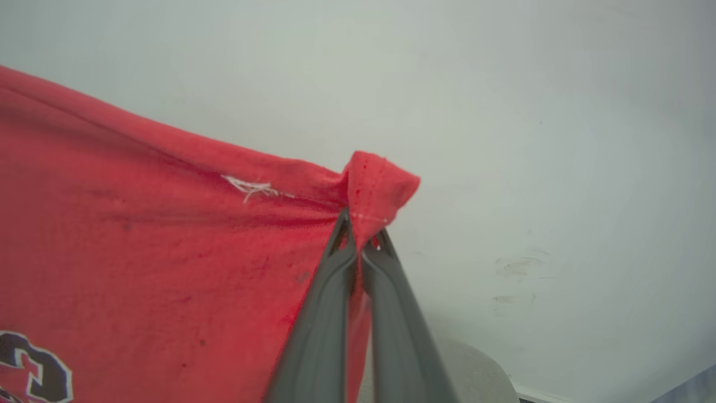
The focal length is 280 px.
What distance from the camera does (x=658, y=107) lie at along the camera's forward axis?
37.6 centimetres

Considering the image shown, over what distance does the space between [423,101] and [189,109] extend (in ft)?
1.474

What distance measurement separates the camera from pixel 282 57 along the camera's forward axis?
0.459 meters

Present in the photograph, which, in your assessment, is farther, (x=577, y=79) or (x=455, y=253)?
(x=455, y=253)

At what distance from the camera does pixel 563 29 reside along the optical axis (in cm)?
36.5

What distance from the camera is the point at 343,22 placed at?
16.45 inches

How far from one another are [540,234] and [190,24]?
0.733 m

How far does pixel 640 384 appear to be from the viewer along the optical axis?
61.3cm

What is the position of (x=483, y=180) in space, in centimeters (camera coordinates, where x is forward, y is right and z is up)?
(47.8, 22.5, 3.1)

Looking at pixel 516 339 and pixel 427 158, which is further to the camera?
pixel 516 339

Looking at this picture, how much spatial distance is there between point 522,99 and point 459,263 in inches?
12.83

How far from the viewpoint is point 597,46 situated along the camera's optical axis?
36.3 centimetres

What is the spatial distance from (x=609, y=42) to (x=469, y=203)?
302mm

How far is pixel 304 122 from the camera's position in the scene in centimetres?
49.9

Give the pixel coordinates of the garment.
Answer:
(168, 235)

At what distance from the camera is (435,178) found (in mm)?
495

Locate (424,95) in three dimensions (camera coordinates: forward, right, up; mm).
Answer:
(439, 110, 165)
